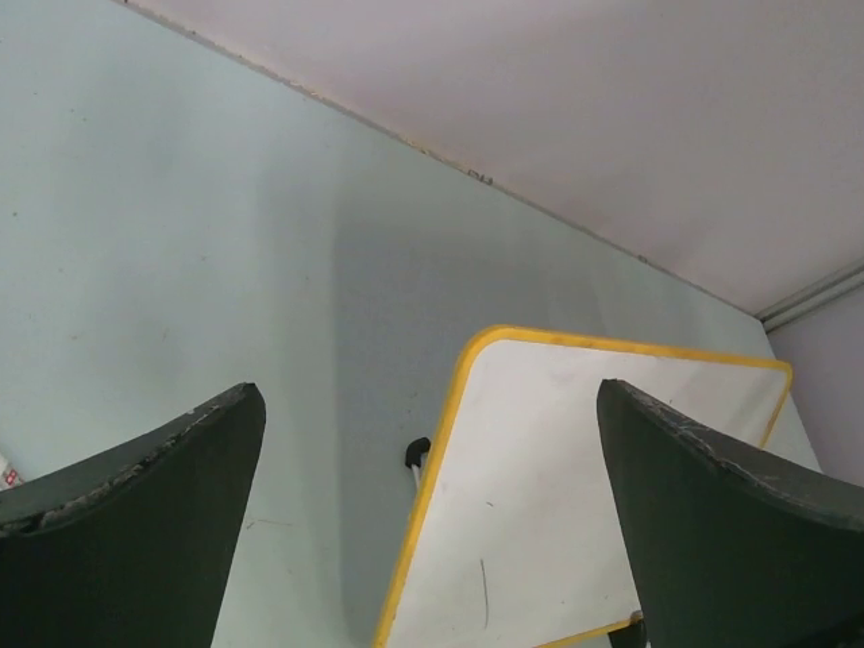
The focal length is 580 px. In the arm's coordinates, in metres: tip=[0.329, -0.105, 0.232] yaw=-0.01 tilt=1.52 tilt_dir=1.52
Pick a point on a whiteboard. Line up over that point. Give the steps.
Whiteboard: at (512, 579)
Going straight down, the gripper lands at: (198, 579)
Offset right in the image ≈ 0.156 m
Offset up in the image ≈ 0.006 m
Image right, in the arm's axes = (cos(yaw), sin(yaw)) = (cos(-0.01), sin(-0.01)) = (1.000, -0.010)
Image up, in the arm's axes = (-sin(yaw), cos(yaw)) = (0.010, 1.000)
Move = offset right × image right + offset up × image up = 0.156 × (1.000, -0.010) + 0.006 × (0.010, 1.000) = (0.156, 0.004) m
New position = tip + move = (0.329, -0.105) + (0.156, 0.004) = (0.485, -0.101) m
Length of the move = √(0.156² + 0.004²) = 0.156 m
Already lined up (within 0.02 m)? 0.156 ≥ 0.02, so no
